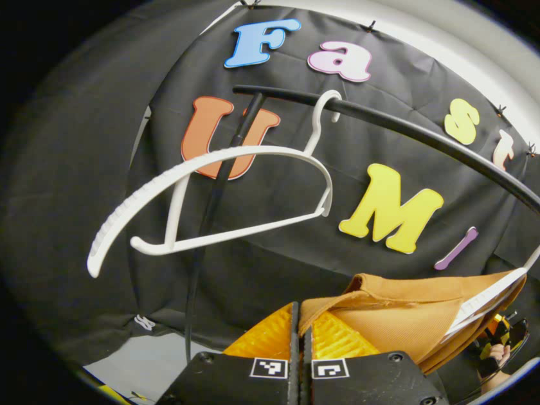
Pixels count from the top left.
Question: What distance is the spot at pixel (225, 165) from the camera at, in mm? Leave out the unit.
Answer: 266

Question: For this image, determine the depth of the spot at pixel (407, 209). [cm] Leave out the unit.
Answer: 56.1

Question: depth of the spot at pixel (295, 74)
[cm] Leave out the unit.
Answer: 55.9

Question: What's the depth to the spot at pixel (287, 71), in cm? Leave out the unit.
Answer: 56.1

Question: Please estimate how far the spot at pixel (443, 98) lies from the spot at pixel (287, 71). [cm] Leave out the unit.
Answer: 57.7

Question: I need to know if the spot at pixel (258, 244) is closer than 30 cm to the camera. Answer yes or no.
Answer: no

